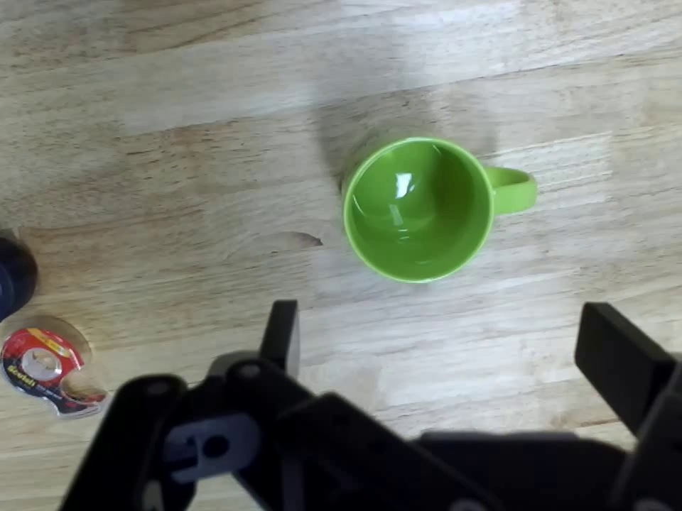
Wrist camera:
range to the point at (574, 73)	35.9 cm.
the point at (266, 348) depth (from camera)	12.8 cm.
camera-to-point at (469, 336) distance	42.6 cm.
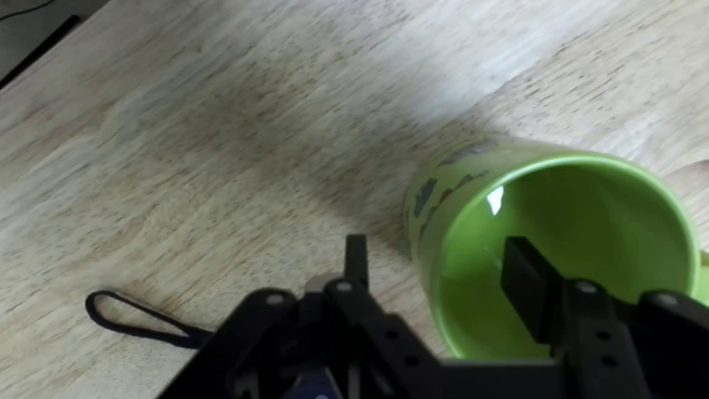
range to the point at (418, 154)	22.9 cm.
the point at (110, 233) depth (from camera)	23.7 cm.
camera-to-point at (7, 249) distance	23.9 cm.
